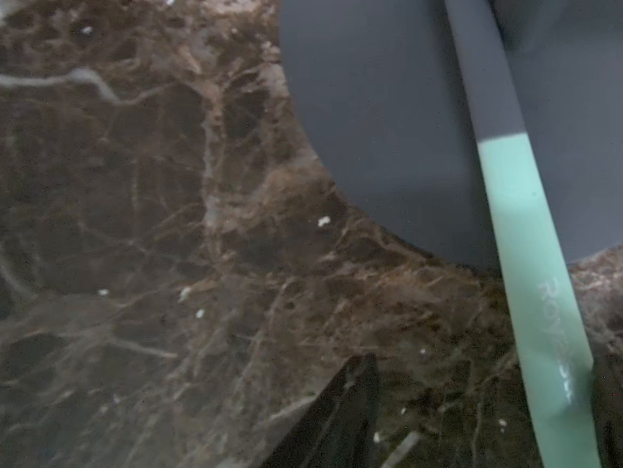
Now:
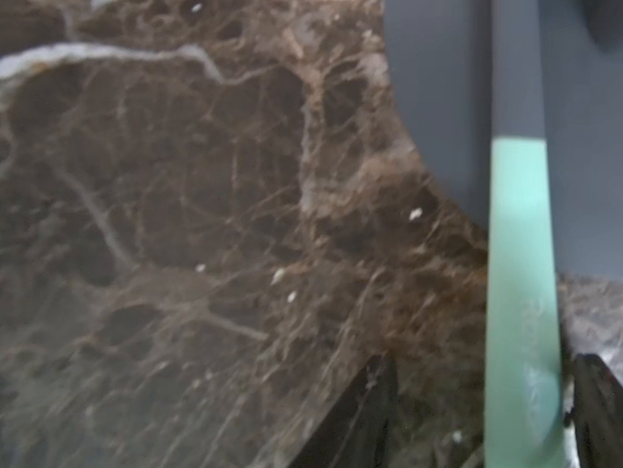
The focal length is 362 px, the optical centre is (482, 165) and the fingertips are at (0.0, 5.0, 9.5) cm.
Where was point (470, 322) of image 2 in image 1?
[384, 324]
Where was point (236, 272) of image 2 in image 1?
[141, 294]
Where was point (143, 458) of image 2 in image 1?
out of view
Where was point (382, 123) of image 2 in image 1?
[286, 134]
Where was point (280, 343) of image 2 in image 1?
[190, 361]
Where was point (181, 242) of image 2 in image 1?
[81, 267]
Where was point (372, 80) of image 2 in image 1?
[273, 91]
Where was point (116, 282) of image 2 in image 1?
[13, 314]
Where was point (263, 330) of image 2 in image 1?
[172, 350]
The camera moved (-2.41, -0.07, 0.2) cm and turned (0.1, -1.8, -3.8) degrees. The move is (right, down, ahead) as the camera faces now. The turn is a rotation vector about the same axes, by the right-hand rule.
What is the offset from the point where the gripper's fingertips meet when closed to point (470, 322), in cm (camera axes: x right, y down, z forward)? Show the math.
Match in image 1: (384, 324)
Lens distortion: small
Corrected for the turn = (384, 324) rotated by (-0.1, 1.8, 3.8) degrees = (386, 317)
Parallax in x = 386 - 470 = -84 px
Pixels from centre = 386 - 482 = -96 px
Depth = (focal length · move right - pixels from centre · move ahead) / parallax = (362 · (-2.41) - (-96) · 0.2) / (-84) = (-872.42 - (-19.2)) / (-84) = -853.22 / (-84) = 10.2 cm
Right of the camera ≈ -0.4 cm
Down from the camera ≈ 4.1 cm
From the fingertips = (right, down, depth) - fingertips = (-0.4, 4.1, 10.2) - (0.0, 5.0, 9.5) = (-0.4, -0.9, 0.7) cm
Would the fingertips close on that exact spot? maybe
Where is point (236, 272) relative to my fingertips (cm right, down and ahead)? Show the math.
Match in image 1: (141, 294)
Lens distortion: small
Corrected for the turn = (141, 294) rotated by (-0.1, 1.8, 3.8) degrees = (154, 269)
Parallax in x = 154 - 236 = -82 px
Pixels from centre = 154 - 482 = -328 px
Depth = (focal length · move right - pixels from centre · move ahead) / parallax = (362 · (-2.41) - (-328) · 0.2) / (-82) = (-872.42 - (-65.6)) / (-82) = -806.82 / (-82) = 9.8 cm
Right of the camera ≈ -6.7 cm
Down from the camera ≈ 2.7 cm
From the fingertips = (right, down, depth) - fingertips = (-6.7, 2.7, 9.8) - (0.0, 5.0, 9.5) = (-6.7, -2.3, 0.3) cm
Would the fingertips close on that exact spot? no
